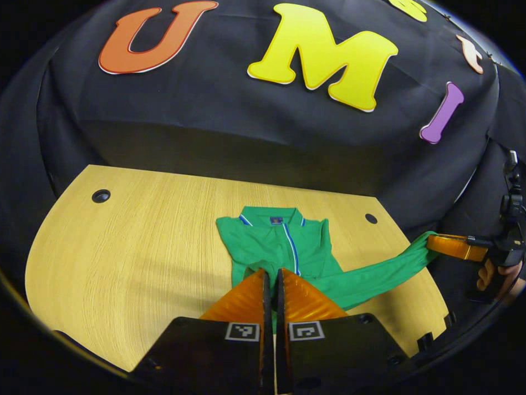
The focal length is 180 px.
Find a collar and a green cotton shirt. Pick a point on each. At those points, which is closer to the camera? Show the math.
Collar: at (255, 216), depth ≈ 43.5 cm
Green cotton shirt: at (272, 240), depth ≈ 37.7 cm
Compare the depths: 37.7 < 43.5
Closer to the camera: green cotton shirt
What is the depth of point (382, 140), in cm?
44.2
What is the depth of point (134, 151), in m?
0.355
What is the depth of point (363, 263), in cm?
39.4
